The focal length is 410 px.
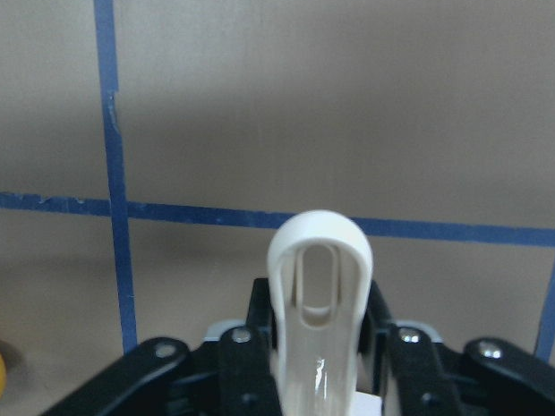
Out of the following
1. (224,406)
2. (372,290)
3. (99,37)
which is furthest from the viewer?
(99,37)

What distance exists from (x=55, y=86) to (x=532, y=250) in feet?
0.89

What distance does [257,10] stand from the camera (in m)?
0.21

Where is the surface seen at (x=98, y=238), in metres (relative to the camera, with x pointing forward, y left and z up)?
(0.243, 0.105, -0.018)

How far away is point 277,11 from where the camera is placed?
20.5cm

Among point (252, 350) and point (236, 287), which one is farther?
point (236, 287)

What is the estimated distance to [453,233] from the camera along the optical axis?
0.707 feet

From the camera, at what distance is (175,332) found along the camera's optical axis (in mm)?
249

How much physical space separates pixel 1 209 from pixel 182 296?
120 mm

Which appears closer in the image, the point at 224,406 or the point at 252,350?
the point at 224,406

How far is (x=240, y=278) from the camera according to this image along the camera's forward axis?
0.775ft

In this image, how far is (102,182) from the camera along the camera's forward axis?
0.24 m

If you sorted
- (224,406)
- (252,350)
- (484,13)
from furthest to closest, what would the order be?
(484,13), (252,350), (224,406)

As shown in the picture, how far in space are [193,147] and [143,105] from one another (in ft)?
0.12

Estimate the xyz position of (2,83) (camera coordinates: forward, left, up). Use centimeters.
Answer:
(23.2, 15.4, 7.0)

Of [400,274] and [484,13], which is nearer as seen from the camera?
[484,13]

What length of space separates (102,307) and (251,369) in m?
0.19

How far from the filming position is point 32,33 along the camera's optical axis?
0.735 ft

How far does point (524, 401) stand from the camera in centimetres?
9.3

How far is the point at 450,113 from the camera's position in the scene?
203 mm

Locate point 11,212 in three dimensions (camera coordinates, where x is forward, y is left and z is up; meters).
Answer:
(0.248, 0.158, -0.003)

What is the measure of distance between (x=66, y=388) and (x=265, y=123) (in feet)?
0.69

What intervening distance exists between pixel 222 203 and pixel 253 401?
15.4 centimetres
